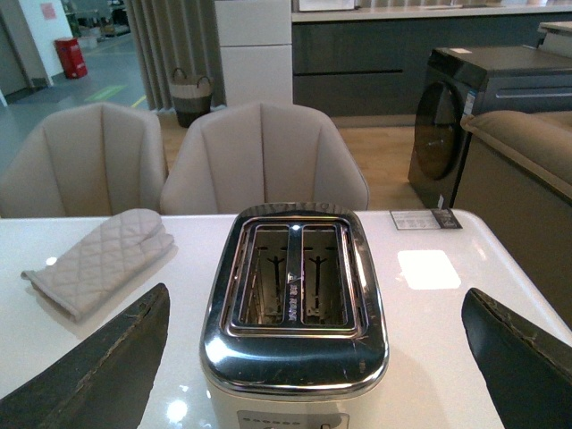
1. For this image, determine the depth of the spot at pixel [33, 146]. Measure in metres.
About 0.926 metres.
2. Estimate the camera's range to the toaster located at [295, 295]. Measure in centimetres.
About 32.4 centimetres.
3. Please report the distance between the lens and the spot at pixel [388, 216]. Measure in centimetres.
About 77.4 centimetres.
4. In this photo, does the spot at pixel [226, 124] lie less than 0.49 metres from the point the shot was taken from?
No.
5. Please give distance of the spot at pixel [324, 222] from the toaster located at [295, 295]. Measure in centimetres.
About 11.9 centimetres.
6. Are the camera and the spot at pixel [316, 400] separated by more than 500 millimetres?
No.
